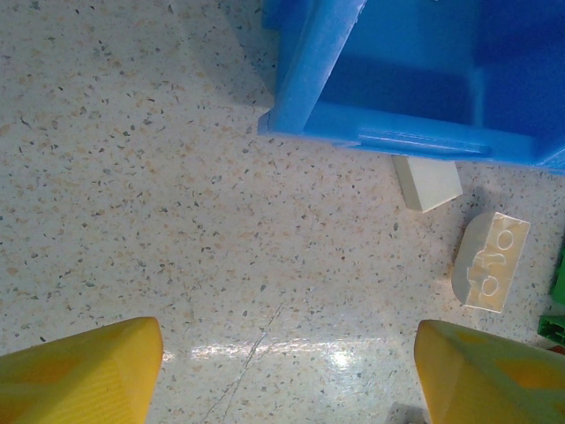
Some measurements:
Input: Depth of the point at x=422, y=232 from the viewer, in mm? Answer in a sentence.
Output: The point at x=422, y=232 appears at a camera distance of 232 millimeters.
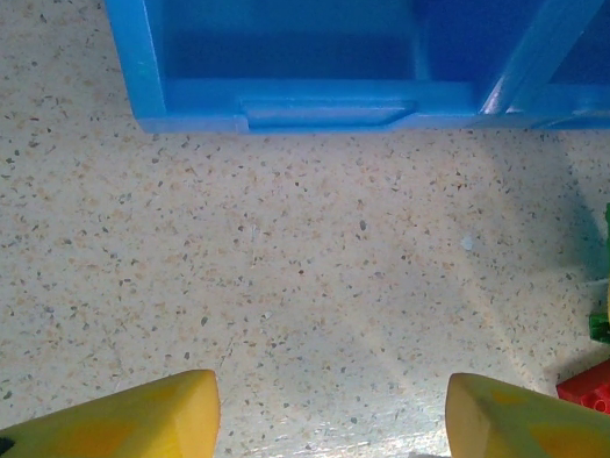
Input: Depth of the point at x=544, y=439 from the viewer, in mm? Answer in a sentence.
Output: The point at x=544, y=439 appears at a camera distance of 64 millimeters.
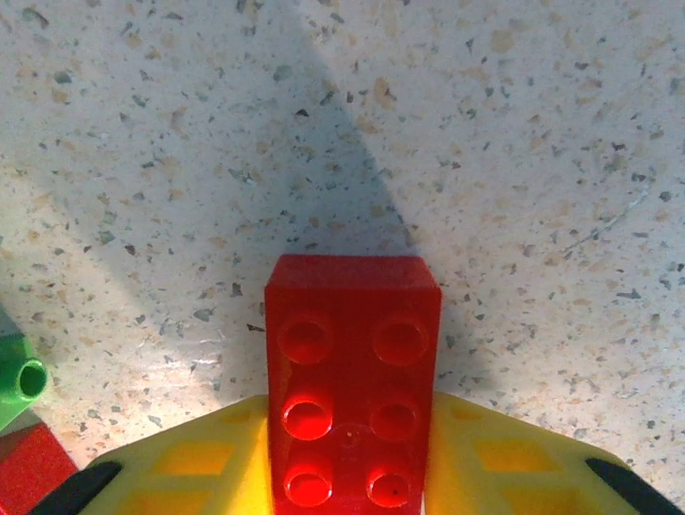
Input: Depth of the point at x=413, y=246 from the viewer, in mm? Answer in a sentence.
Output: The point at x=413, y=246 appears at a camera distance of 91 millimeters.
